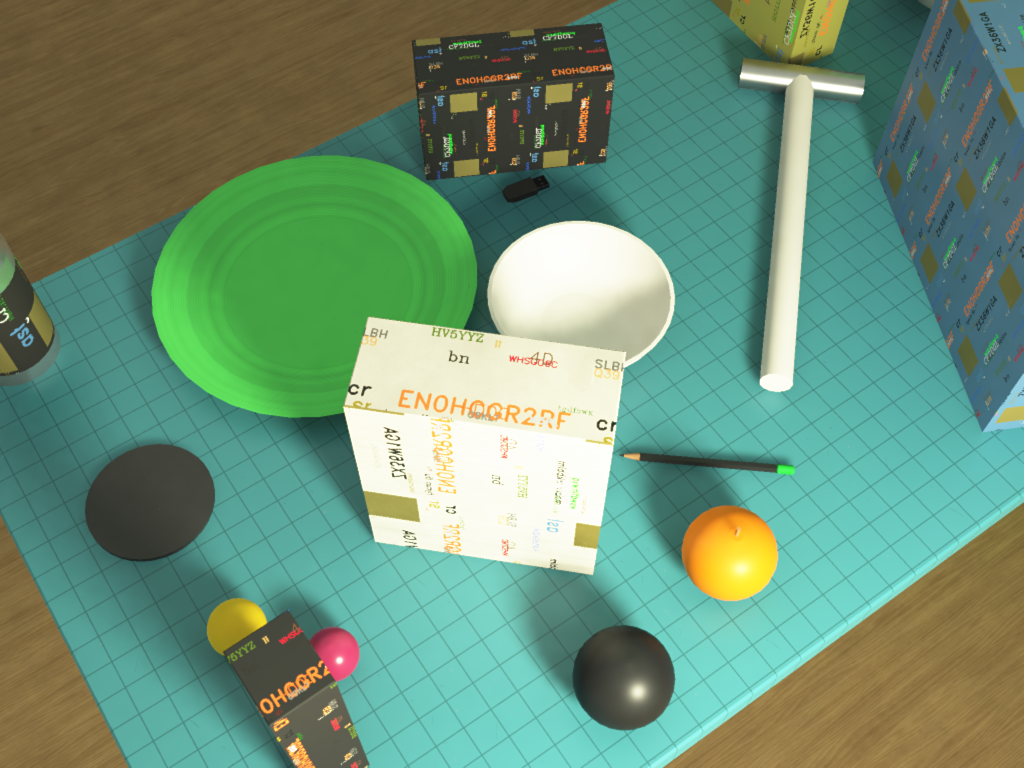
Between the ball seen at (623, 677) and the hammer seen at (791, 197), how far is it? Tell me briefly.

Looks like 45.6 cm.

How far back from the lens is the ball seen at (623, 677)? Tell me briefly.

I'd say 74.0 cm.

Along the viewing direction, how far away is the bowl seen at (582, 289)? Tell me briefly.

I'd estimate 97.0 cm.

